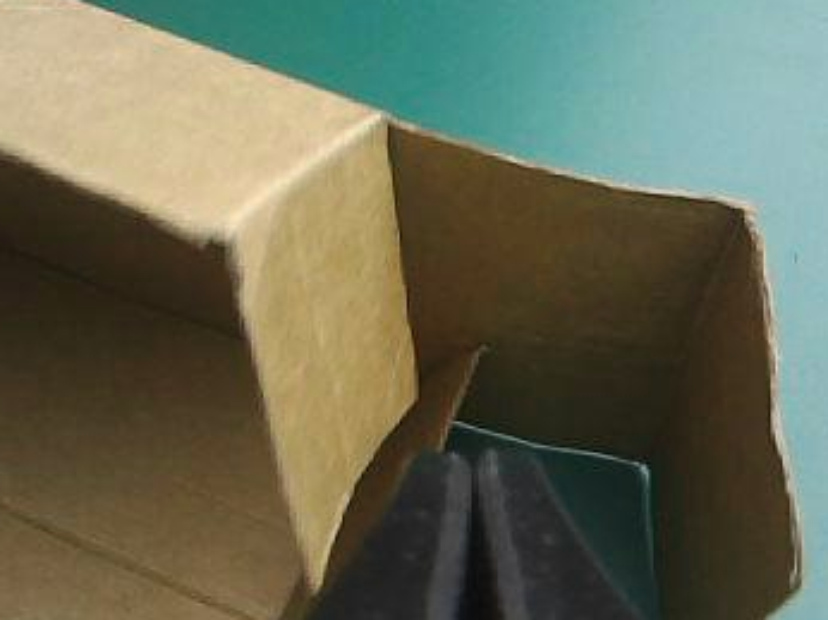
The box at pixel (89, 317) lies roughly 39.0 centimetres from the fingertips.
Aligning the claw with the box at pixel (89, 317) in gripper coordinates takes 15.2 centimetres to the left and 13.1 centimetres down.
